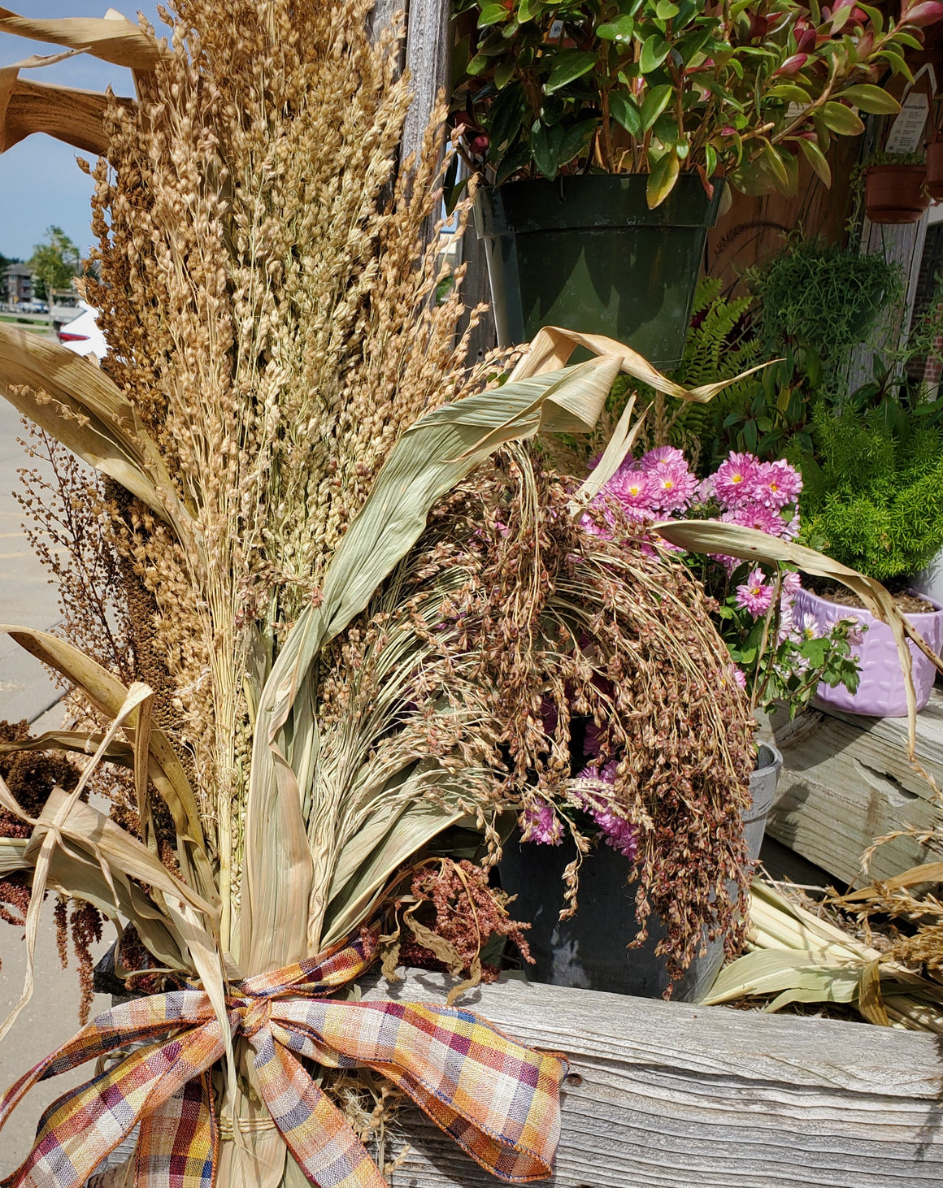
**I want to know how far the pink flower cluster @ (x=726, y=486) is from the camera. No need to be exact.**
1079 millimeters

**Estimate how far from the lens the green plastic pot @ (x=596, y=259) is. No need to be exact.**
1050 millimeters

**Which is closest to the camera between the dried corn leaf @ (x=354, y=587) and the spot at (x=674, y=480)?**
the dried corn leaf @ (x=354, y=587)

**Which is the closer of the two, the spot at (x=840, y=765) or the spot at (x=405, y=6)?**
the spot at (x=405, y=6)

